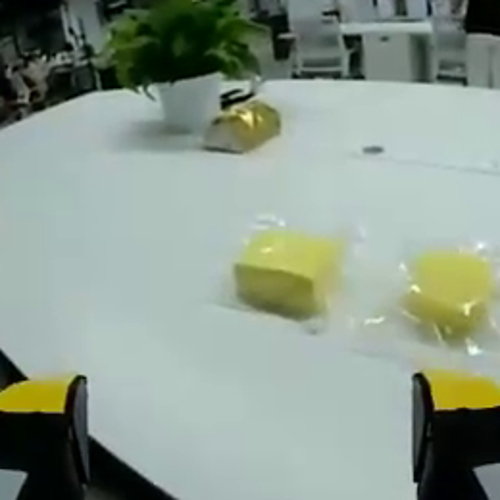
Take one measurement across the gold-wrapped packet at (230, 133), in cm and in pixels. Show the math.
Physical size ≈ 15.9 cm
Opposite edges: (204, 147), (275, 111)
Size in pixels = √((275 − 204)² + (147 − 111)²) = 80 px
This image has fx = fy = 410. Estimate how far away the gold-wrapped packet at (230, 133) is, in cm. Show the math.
Distance = focal length × physical size / size in pixels = 410 × 15.9 / 80 = 81.5 cm
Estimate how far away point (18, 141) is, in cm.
130.2
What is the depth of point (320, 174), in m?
0.634
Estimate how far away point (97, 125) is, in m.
1.237
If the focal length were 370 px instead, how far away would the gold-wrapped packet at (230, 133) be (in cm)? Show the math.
Distance = focal length × physical size / size in pixels = 370 × 15.9 / 80 = 73.5 cm
